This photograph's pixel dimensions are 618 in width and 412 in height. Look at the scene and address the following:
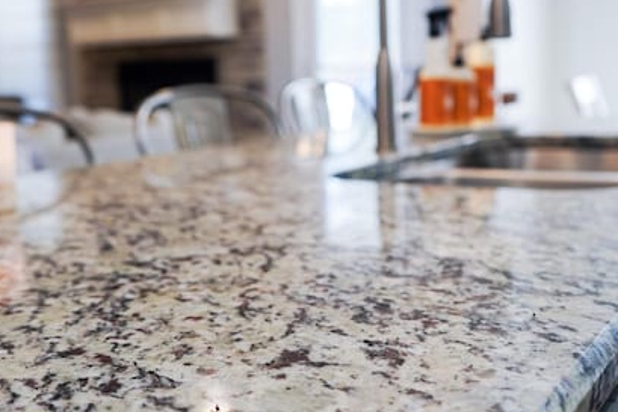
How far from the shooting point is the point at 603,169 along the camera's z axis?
5.38 feet

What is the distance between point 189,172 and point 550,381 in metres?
0.93

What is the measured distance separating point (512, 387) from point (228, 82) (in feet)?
17.5

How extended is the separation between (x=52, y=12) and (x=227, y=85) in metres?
1.72

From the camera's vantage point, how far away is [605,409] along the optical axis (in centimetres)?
48

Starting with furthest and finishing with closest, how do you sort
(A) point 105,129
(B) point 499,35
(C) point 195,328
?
(A) point 105,129 → (B) point 499,35 → (C) point 195,328

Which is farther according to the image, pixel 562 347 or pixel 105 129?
pixel 105 129

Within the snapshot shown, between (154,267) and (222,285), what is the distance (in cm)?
9

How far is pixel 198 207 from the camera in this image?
0.94 metres

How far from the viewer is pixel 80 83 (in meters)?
6.22

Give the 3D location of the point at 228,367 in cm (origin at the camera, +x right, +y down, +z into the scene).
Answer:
(-4, 9, 43)

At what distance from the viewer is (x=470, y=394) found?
0.38 meters

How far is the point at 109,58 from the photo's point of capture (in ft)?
19.9

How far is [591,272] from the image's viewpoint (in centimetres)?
59

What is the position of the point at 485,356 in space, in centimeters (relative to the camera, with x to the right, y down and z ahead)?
(9, 8, 43)

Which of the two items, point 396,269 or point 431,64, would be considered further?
point 431,64

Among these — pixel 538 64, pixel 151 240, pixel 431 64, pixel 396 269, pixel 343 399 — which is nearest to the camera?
pixel 343 399

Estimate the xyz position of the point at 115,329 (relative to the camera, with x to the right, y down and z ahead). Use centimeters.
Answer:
(-12, 8, 50)

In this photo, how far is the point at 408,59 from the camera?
15.7ft

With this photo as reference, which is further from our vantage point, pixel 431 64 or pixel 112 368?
pixel 431 64

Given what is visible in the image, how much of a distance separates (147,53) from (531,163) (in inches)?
183

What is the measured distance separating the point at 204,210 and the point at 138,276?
30cm

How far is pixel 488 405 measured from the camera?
1.20 ft
